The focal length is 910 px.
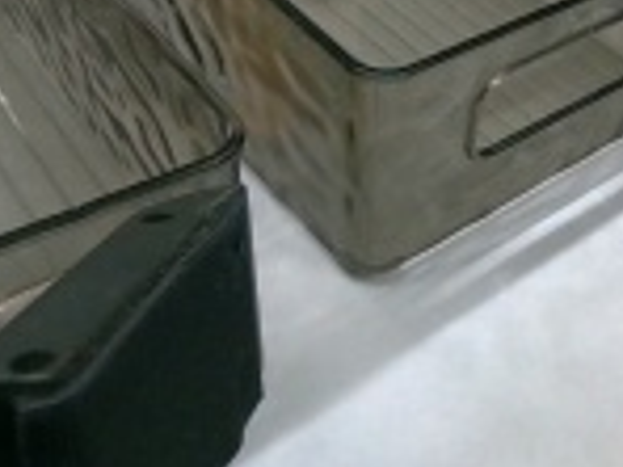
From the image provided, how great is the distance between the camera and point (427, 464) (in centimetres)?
22.8

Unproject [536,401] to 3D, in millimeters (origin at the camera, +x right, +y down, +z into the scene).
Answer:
(60, 45, 239)

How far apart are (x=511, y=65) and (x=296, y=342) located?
0.094 metres

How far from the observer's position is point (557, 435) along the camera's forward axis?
0.758 ft

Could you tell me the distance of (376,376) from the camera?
0.246m

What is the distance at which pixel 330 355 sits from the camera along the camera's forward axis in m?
0.251

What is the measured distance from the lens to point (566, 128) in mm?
273

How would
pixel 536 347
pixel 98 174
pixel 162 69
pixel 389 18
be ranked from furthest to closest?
pixel 389 18
pixel 98 174
pixel 536 347
pixel 162 69

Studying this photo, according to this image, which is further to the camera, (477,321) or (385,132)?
(477,321)

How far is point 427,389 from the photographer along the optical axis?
24.2cm

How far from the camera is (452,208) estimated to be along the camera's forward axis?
0.265 meters

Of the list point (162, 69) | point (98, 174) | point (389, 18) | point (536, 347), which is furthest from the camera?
point (389, 18)

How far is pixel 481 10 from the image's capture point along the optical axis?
355 mm

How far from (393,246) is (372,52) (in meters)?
0.103

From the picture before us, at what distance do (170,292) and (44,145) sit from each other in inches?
9.08

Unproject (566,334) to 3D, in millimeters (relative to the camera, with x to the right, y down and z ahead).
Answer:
(72, 29, 253)

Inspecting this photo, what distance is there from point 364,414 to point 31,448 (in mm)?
176

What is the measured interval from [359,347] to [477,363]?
1.26 inches

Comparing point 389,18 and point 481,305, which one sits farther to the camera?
point 389,18

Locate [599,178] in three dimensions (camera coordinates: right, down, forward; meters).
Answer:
(0.096, -0.018, 0.294)

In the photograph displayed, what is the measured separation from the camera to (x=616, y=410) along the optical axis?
23.5cm

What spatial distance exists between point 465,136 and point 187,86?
7.5 centimetres
